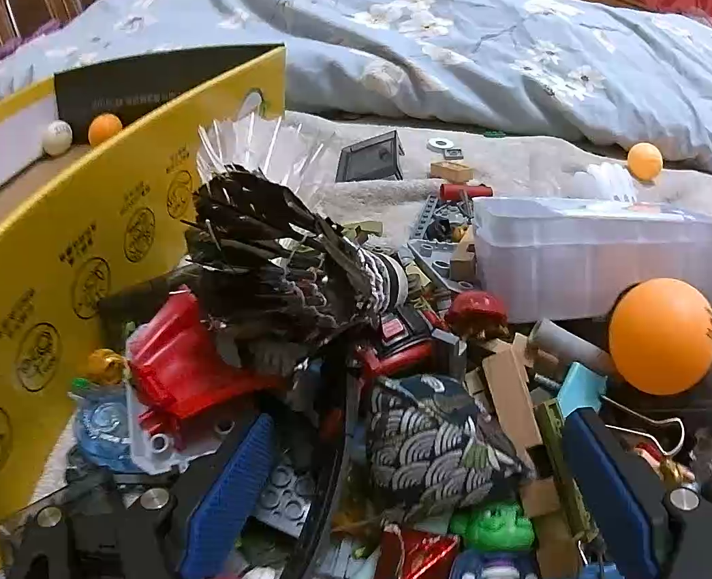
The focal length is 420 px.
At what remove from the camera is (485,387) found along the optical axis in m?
0.125

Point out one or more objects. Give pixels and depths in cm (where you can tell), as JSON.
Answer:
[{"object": "clear plastic box", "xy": [607, 257]}, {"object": "dark feather shuttlecock", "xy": [280, 257], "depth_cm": 10.3}, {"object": "big orange ball", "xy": [663, 335], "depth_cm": 10.3}, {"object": "yellow cardboard box", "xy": [35, 318]}, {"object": "patterned fabric pouch", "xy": [437, 441], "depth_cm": 10.3}]

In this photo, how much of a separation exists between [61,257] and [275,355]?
0.318ft

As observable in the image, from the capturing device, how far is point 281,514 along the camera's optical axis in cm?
10.9

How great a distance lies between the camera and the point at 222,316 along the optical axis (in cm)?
11.0

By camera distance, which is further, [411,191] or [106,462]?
[411,191]

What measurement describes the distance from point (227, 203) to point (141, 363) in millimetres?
61

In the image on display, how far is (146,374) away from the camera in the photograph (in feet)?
0.394

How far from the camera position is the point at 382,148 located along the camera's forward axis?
0.326 metres

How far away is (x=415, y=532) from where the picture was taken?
105 millimetres

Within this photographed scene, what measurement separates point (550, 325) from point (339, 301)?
0.076 metres

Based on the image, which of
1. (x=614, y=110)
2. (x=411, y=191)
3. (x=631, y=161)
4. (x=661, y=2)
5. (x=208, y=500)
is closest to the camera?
(x=208, y=500)

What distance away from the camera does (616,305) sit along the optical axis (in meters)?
0.120

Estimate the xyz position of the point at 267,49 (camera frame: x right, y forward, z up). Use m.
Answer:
(-0.081, 0.306, 0.201)

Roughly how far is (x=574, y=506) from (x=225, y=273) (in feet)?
0.381

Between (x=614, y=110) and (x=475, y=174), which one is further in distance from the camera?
(x=614, y=110)

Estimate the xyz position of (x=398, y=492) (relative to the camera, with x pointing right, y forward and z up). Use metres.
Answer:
(0.010, 0.103, -0.054)

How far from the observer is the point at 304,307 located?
10.2 cm
